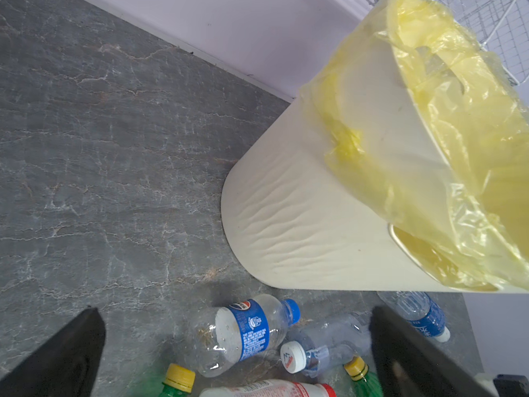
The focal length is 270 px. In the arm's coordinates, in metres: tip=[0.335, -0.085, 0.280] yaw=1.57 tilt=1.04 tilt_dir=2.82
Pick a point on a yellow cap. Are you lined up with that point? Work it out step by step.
Yellow cap: pixel (179, 377)
Spot straight below the gripper: (112, 328)
Gap right in the image ≈ 0.067 m
Gap up in the image ≈ -0.043 m
Image right, in the arm's axes = (cos(yaw), sin(yaw)) = (cos(1.57), sin(1.57)) = (0.001, 1.000)
Image up, in the arm's axes = (-sin(yaw), cos(yaw)) = (-1.000, 0.001)
Move = gap right · image right + gap up · image up = 0.067 · (0.001, 1.000) + (-0.043) · (-1.000, 0.001) = (0.043, 0.067) m
New position = tip + move = (0.335, -0.085) + (0.043, 0.067) = (0.378, -0.018) m
Length of the move = √(0.043² + 0.067²) = 0.080 m
Lined up (within 0.02 m)? 0.080 ≥ 0.02, so no
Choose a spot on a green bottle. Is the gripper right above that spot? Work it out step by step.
Green bottle: pixel (368, 390)
Spot straight below the gripper: (112, 328)
Gap right in the image ≈ 0.368 m
Gap up in the image ≈ -0.079 m
Image right, in the arm's axes = (cos(yaw), sin(yaw)) = (cos(1.57), sin(1.57)) = (0.001, 1.000)
Image up, in the arm's axes = (-sin(yaw), cos(yaw)) = (-1.000, 0.001)
Move = gap right · image right + gap up · image up = 0.368 · (0.001, 1.000) + (-0.079) · (-1.000, 0.001) = (0.079, 0.368) m
New position = tip + move = (0.335, -0.085) + (0.079, 0.368) = (0.414, 0.283) m
Length of the move = √(0.079² + 0.368²) = 0.376 m
Lined up (within 0.02 m)? 0.376 ≥ 0.02, so no
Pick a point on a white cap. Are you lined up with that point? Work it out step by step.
White cap: pixel (291, 352)
Spot straight below the gripper: (112, 328)
Gap right in the image ≈ 0.218 m
Gap up in the image ≈ -0.028 m
Image right, in the arm's axes = (cos(yaw), sin(yaw)) = (cos(1.57), sin(1.57)) = (0.001, 1.000)
Image up, in the arm's axes = (-sin(yaw), cos(yaw)) = (-1.000, 0.001)
Move = gap right · image right + gap up · image up = 0.218 · (0.001, 1.000) + (-0.028) · (-1.000, 0.001) = (0.028, 0.218) m
New position = tip + move = (0.335, -0.085) + (0.028, 0.218) = (0.363, 0.133) m
Length of the move = √(0.028² + 0.218²) = 0.220 m
Lined up (within 0.02 m)? 0.220 ≥ 0.02, so no
